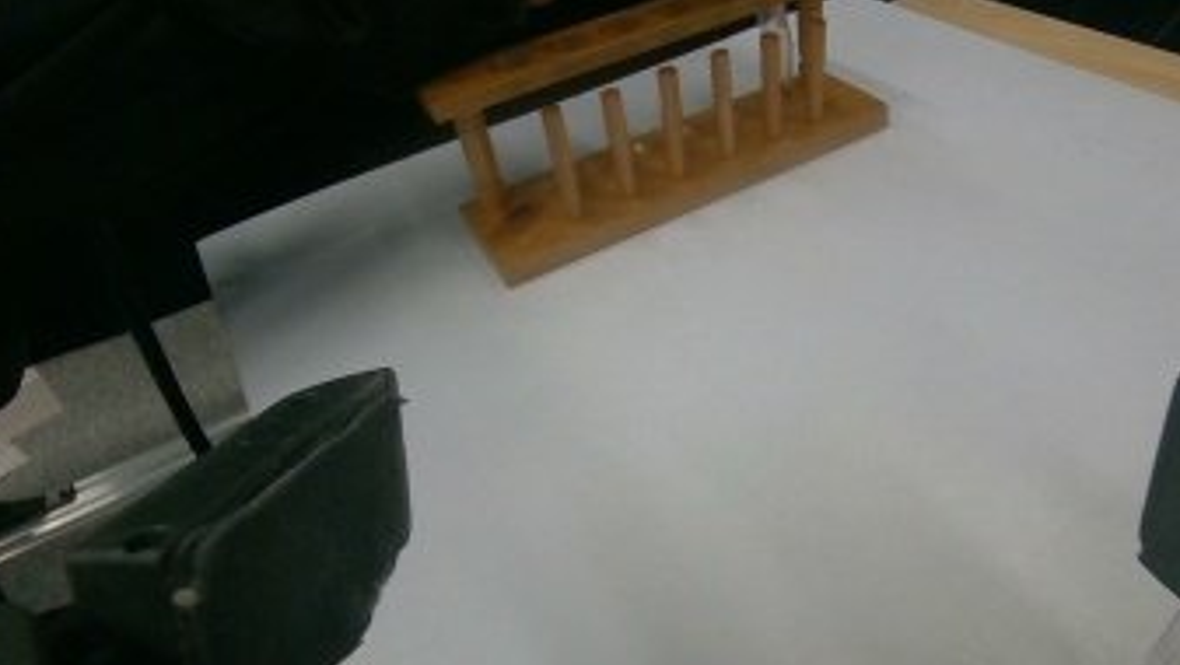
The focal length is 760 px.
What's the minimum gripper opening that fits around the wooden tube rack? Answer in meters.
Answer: Somewhere near 0.10 metres.
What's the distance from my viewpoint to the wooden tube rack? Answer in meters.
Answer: Close to 0.39 metres.
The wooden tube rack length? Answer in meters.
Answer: It comes to about 0.20 metres.
